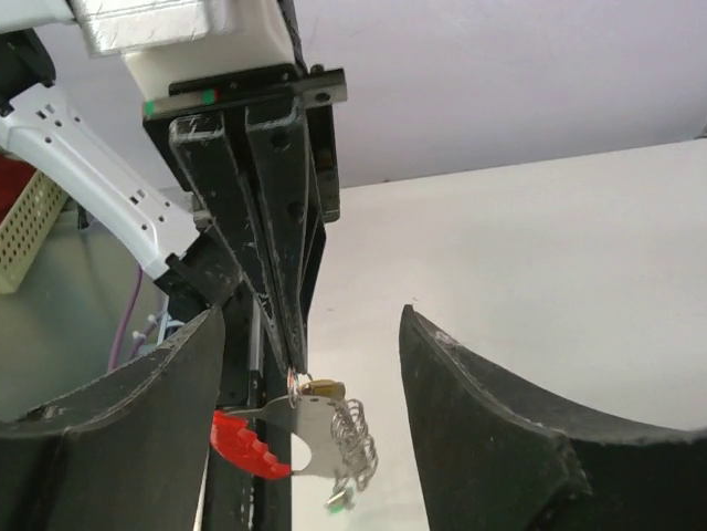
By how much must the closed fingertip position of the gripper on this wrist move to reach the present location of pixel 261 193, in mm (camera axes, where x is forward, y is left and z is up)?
(39, 23, 46)

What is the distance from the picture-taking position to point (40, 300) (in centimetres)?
62.6

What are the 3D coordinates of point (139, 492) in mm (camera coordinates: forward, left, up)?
(76, 36, -38)

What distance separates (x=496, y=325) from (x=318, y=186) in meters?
0.378

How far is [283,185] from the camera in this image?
0.606 ft

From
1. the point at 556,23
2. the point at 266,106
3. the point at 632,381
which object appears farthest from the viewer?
the point at 556,23

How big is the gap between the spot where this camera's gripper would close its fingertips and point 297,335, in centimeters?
6.7

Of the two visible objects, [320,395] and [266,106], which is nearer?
[266,106]

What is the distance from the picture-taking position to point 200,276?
0.452 meters

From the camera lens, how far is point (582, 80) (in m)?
0.721

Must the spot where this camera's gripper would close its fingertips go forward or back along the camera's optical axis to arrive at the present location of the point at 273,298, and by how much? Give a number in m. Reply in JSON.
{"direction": "forward", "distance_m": 0.057}

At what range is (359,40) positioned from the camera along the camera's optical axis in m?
0.642

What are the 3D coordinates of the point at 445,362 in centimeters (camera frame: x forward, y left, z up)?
(10.3, -1.9, -2.0)

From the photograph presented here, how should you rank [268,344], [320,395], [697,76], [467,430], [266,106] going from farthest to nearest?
1. [697,76]
2. [268,344]
3. [320,395]
4. [266,106]
5. [467,430]

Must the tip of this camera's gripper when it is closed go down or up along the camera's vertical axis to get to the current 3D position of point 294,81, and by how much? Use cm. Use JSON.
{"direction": "up", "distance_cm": 8.6}

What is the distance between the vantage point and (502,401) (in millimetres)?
83

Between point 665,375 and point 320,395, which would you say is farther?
point 665,375

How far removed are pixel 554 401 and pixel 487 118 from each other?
0.730 meters

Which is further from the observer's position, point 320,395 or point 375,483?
point 375,483

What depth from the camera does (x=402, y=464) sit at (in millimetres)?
452

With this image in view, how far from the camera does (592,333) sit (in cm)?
53.0

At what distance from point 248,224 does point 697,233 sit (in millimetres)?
625

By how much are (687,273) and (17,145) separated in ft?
2.323

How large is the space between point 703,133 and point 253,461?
2.906ft

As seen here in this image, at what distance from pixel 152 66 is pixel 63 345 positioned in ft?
1.729

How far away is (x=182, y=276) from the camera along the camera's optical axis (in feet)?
1.445

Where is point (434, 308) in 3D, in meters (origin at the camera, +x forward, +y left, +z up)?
(0.572, -0.094, -0.050)
